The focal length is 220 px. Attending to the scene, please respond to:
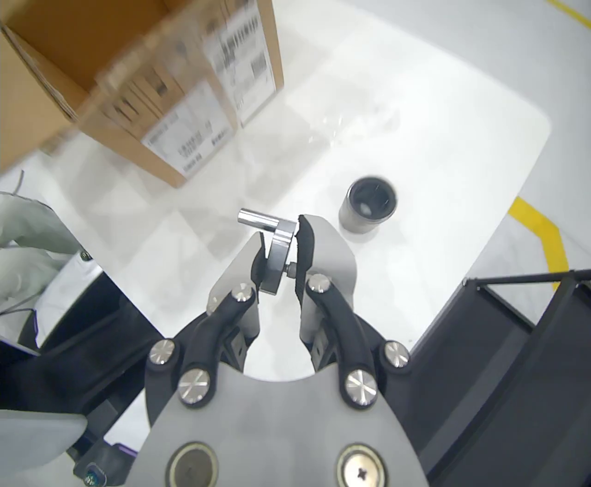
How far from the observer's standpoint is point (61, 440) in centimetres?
40.9

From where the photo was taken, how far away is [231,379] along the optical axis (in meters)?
0.061

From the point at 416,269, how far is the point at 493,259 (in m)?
0.816

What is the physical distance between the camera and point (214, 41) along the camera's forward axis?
0.677 ft

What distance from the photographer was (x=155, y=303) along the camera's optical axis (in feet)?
1.024

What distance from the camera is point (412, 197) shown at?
283 mm

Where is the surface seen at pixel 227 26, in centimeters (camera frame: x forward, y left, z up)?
(20.4, 5.6, 21.1)

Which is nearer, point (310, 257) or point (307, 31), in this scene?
point (310, 257)

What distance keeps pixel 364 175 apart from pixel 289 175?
10.5cm

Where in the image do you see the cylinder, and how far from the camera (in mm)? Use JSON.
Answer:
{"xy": [367, 203], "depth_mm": 255}

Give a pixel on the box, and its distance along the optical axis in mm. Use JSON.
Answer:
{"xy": [138, 82], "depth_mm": 185}

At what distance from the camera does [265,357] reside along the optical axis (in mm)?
283

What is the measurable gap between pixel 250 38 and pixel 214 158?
16.1 cm

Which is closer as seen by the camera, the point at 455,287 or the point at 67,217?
the point at 455,287

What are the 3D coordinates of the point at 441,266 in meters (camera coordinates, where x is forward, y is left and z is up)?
(0.266, -0.198, -0.036)

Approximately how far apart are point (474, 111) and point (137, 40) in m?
0.589

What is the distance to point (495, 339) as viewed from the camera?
27.30 inches

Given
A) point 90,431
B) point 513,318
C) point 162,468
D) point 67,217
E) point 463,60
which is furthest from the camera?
point 513,318

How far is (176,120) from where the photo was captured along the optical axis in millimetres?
243
